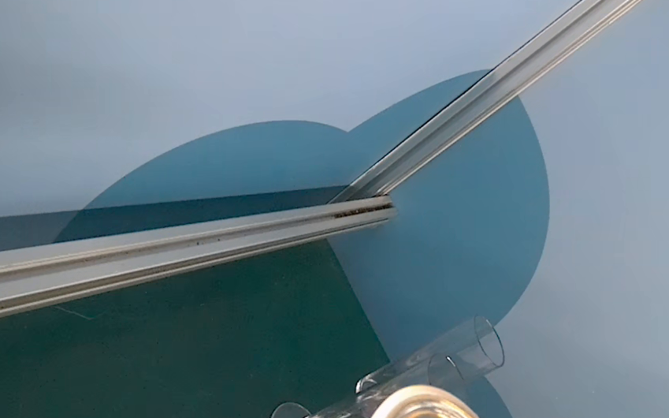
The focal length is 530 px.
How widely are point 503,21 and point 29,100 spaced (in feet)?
1.328

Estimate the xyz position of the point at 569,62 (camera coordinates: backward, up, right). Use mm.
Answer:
(-608, 158, 279)

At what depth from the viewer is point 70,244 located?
0.387 metres

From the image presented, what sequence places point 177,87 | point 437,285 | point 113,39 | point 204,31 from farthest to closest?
1. point 437,285
2. point 177,87
3. point 204,31
4. point 113,39

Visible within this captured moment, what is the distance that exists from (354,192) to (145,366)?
39.0cm

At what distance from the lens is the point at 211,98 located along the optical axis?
0.373m

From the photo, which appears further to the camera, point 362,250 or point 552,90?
point 362,250

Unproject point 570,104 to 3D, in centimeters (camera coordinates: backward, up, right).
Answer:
(-61.4, 11.4, 28.4)

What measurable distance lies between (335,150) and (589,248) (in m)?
0.331

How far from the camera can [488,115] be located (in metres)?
0.667

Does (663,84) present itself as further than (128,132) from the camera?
Yes

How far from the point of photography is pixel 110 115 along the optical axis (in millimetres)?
334

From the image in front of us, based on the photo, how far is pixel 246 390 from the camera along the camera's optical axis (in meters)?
0.524

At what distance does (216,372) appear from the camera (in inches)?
19.98

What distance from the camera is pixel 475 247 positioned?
70.2cm

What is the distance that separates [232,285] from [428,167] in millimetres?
308

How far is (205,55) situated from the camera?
325 millimetres

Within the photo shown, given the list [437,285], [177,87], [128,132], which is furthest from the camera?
[437,285]

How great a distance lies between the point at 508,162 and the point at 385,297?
263 millimetres

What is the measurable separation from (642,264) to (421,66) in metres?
0.351

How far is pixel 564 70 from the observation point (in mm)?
612

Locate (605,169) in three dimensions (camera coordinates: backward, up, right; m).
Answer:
(-0.602, 0.042, 0.324)

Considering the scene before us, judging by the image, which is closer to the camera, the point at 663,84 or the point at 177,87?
the point at 177,87
